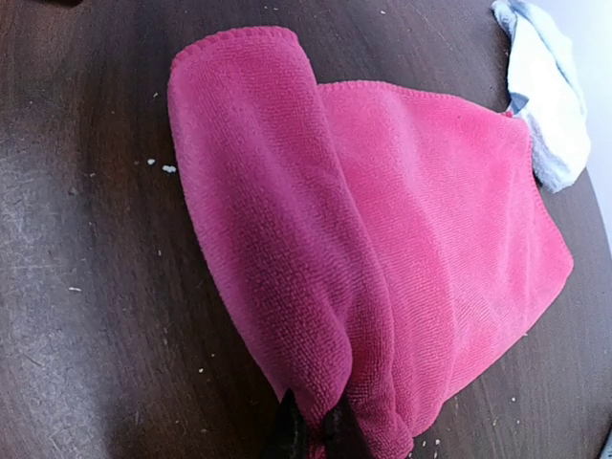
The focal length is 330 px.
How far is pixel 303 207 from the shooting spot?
0.298 feet

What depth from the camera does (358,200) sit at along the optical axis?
11.8cm

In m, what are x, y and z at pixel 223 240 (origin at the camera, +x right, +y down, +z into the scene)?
(-0.024, 0.004, 0.087)

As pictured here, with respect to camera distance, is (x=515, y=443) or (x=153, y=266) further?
(x=515, y=443)

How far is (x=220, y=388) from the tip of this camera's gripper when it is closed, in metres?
0.03

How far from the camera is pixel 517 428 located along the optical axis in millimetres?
160

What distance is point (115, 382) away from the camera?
0.08 meters

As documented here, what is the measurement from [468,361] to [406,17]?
24.1 centimetres

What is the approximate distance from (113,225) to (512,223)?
202 mm

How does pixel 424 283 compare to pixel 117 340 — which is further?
pixel 424 283

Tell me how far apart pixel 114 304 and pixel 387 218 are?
10.0 cm

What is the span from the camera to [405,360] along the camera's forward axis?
10.7cm

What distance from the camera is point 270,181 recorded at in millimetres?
89

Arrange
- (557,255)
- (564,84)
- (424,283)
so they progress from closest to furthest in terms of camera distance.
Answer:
(424,283), (557,255), (564,84)

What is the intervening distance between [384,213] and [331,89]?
57mm

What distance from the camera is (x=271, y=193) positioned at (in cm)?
8.8

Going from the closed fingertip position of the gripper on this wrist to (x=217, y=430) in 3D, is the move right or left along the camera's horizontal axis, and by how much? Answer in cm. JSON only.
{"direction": "left", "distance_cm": 3.2}

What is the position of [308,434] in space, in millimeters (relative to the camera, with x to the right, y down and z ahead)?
(-1, 54, 73)

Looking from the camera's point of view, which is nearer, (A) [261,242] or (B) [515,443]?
(A) [261,242]

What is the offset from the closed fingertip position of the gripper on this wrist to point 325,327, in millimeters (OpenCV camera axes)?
(2, -29, -12)

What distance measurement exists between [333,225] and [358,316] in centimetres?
2.7

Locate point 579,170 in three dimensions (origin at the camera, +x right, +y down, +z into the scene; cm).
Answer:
(23.6, -5.0, 21.3)

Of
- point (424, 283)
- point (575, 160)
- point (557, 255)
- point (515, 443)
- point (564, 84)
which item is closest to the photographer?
point (424, 283)

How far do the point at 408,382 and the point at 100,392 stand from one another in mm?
105

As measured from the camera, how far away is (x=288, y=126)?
95mm

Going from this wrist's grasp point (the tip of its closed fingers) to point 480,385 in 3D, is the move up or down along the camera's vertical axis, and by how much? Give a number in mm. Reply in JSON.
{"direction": "down", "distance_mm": 34}

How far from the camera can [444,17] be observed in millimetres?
248
